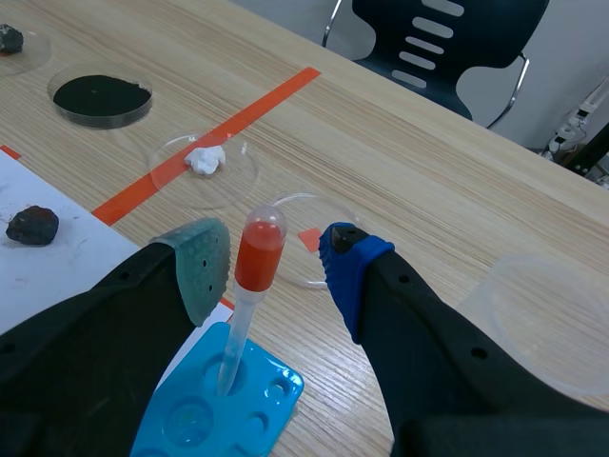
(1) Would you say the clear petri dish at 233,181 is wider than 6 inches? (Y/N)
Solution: N.
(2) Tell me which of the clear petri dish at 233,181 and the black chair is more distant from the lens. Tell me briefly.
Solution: The black chair is deeper.
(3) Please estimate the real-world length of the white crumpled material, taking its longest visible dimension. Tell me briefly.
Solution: I'd guess 1.3 inches.
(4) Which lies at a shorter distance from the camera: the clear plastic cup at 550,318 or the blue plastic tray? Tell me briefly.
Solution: Should be the blue plastic tray.
